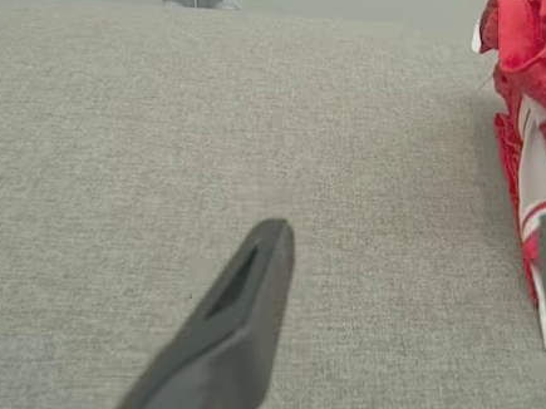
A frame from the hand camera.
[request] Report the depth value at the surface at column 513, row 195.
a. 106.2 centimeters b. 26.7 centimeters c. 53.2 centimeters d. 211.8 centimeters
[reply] b. 26.7 centimeters
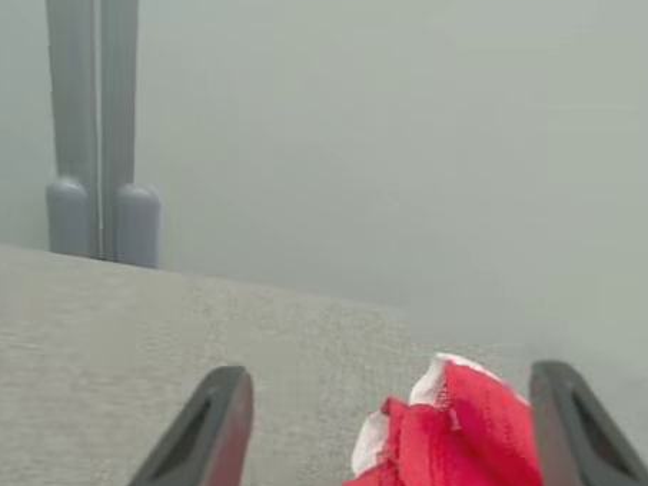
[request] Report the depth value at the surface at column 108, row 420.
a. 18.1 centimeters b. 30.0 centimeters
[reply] b. 30.0 centimeters
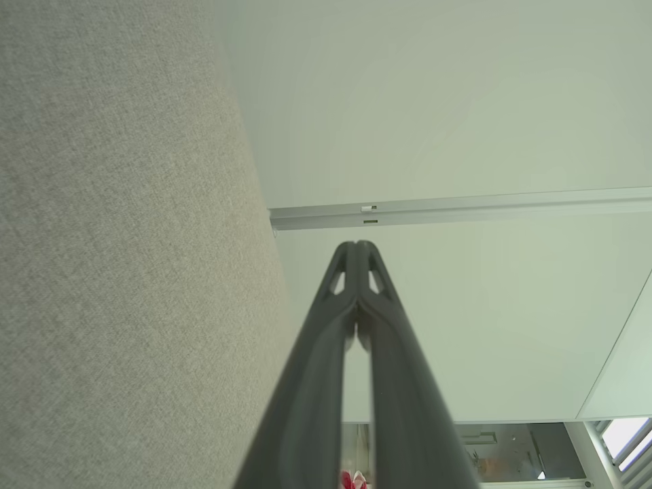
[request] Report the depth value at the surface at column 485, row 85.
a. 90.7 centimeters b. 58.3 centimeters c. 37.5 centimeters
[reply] b. 58.3 centimeters
